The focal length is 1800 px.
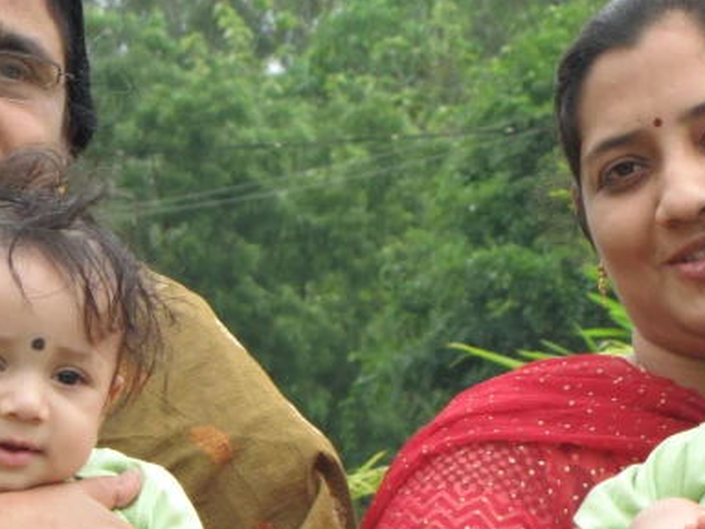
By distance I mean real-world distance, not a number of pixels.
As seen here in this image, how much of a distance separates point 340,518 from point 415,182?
76.6 feet

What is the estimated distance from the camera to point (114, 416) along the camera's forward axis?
11.0 feet

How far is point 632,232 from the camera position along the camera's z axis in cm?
312

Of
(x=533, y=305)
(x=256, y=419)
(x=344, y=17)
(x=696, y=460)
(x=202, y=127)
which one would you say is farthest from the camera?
(x=344, y=17)

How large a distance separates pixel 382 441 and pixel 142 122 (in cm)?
518

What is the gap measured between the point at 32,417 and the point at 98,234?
372 mm

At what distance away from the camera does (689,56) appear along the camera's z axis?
3153mm

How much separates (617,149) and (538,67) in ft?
52.6

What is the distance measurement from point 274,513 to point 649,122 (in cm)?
100

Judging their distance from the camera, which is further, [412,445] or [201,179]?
[201,179]

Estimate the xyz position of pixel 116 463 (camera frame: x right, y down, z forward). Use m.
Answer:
(-0.38, 0.32, 2.90)

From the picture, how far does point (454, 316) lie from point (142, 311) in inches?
604

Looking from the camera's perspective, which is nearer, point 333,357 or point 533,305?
point 533,305

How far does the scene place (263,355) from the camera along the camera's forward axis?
23.6m

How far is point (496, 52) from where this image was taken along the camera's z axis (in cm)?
3085

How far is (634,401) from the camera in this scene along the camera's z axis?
3.18 metres

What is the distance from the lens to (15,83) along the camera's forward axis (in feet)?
11.0

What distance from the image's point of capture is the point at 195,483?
3318 mm

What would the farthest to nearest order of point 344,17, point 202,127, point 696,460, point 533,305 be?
point 344,17
point 202,127
point 533,305
point 696,460

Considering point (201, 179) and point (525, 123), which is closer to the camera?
point (525, 123)

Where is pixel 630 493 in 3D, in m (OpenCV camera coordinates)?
(0.43, 0.35, 2.76)

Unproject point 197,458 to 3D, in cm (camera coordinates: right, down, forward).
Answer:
(-29, 36, 334)

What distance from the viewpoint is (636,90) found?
3.15 m
